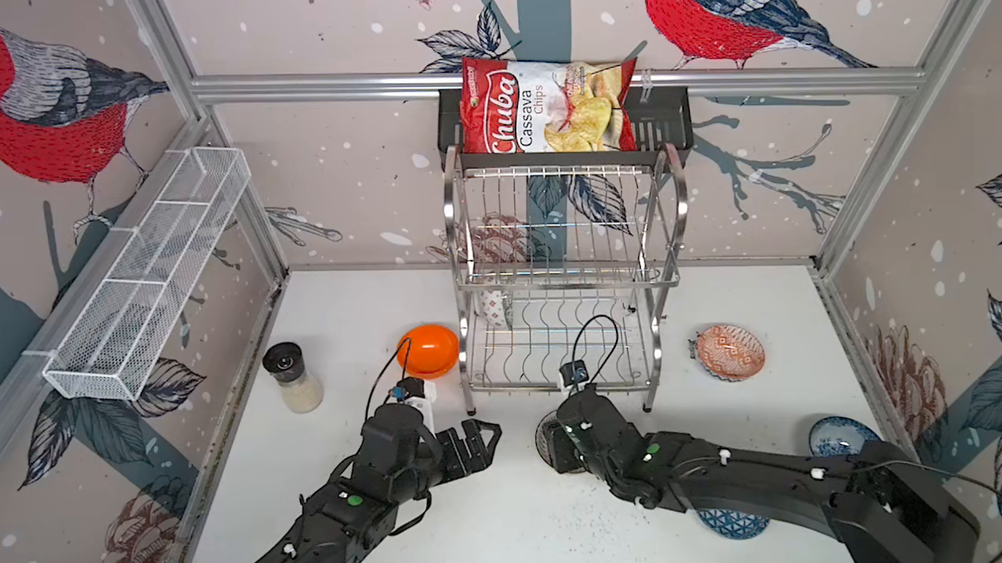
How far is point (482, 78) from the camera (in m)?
0.896
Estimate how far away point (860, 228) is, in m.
1.181
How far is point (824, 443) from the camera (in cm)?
95.2
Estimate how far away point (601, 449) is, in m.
0.666
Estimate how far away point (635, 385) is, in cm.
98.9
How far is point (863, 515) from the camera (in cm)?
44.9
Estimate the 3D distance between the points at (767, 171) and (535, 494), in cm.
76.1
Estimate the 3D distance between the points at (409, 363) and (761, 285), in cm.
75.1
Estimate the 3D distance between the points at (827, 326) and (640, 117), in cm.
57.3
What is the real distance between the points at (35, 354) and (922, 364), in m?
1.284
